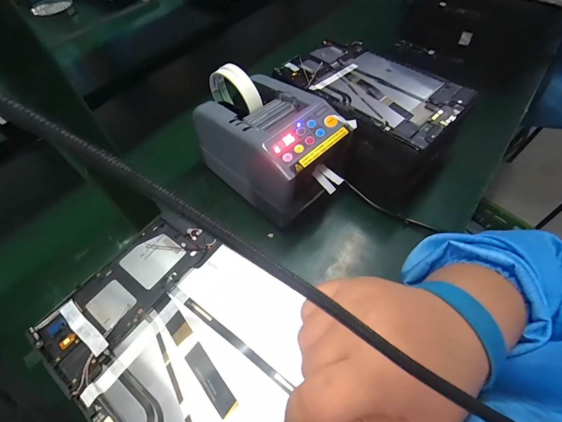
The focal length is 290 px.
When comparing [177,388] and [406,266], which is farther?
[406,266]

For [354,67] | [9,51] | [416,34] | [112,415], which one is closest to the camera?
[112,415]

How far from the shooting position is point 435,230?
1.237ft

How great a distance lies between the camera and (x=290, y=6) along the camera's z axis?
3.908 ft

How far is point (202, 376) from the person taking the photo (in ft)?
0.63

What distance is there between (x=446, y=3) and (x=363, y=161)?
39.1cm

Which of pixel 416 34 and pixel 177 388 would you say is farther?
pixel 416 34

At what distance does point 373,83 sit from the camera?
399mm

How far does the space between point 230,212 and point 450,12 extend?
553 millimetres

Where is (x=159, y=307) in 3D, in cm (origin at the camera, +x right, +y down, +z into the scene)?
(-9.2, 7.2, 21.8)

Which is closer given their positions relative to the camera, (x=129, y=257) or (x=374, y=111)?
(x=129, y=257)

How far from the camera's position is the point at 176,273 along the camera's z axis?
232 millimetres

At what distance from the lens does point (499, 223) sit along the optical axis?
102.8cm

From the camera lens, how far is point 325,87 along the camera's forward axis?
0.39 m

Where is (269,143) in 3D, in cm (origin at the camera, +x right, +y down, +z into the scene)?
(-1.2, -7.1, 29.9)

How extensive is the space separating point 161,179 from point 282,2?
1.08 m

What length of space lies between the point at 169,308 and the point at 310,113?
241mm

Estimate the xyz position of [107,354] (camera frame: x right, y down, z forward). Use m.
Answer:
(-0.120, 0.099, 0.199)

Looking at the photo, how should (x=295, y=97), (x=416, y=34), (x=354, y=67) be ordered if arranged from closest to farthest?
(x=295, y=97) < (x=354, y=67) < (x=416, y=34)

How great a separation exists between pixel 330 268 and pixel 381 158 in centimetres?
15.3

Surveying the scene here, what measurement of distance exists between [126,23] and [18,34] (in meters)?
0.88

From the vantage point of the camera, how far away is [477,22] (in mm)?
551

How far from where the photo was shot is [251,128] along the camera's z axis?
320mm
